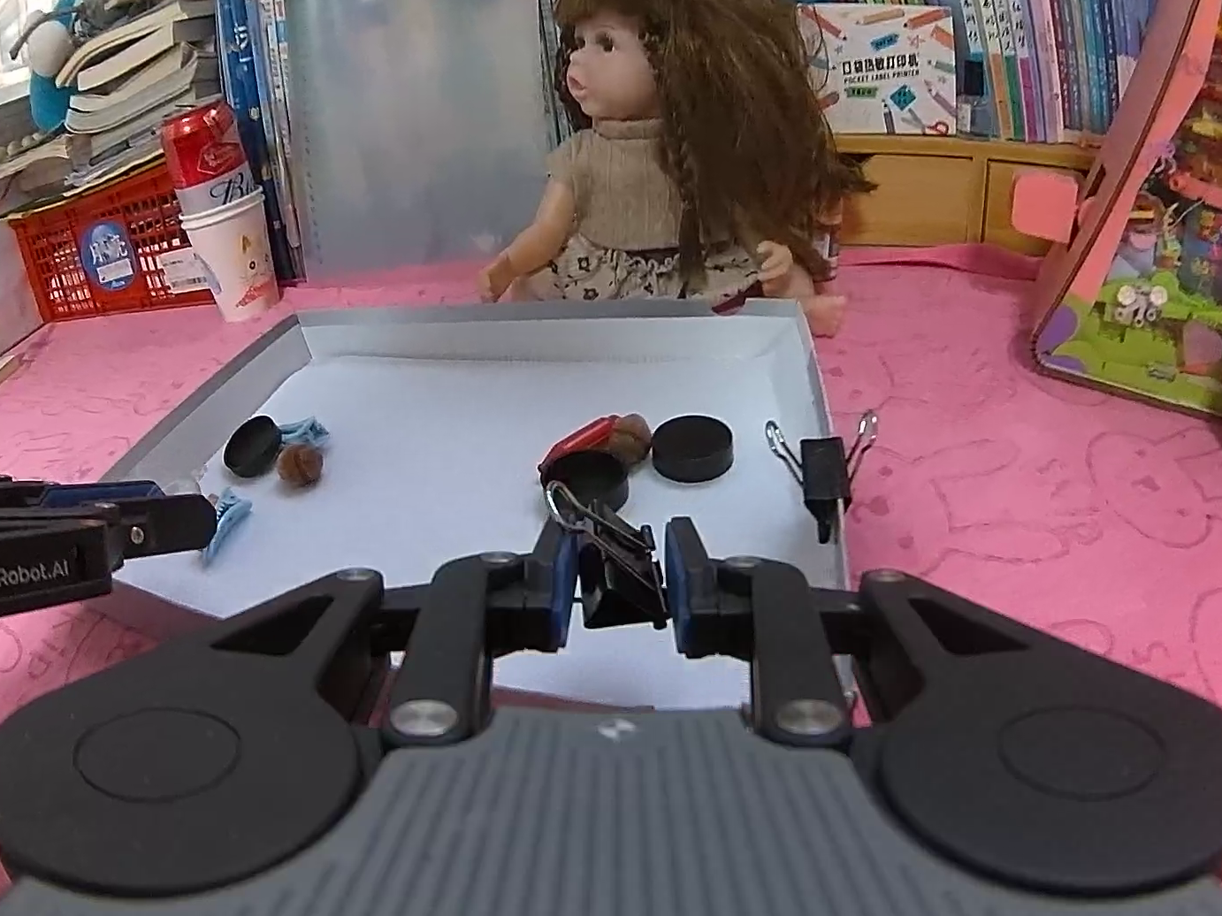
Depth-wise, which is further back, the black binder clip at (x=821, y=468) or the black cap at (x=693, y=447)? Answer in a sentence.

Comparing the black binder clip at (x=821, y=468) with the black cap at (x=693, y=447), the object at greater depth is the black cap.

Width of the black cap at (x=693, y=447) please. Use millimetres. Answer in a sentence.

The breadth of the black cap at (x=693, y=447) is about 32 mm.

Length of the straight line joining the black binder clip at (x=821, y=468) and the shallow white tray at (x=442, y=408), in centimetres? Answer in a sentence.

The real-world distance between the black binder clip at (x=821, y=468) and the shallow white tray at (x=442, y=408) is approximately 19.5 cm.

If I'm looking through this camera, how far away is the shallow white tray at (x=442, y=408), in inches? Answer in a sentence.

The shallow white tray at (x=442, y=408) has a depth from the camera of 12.8 in.

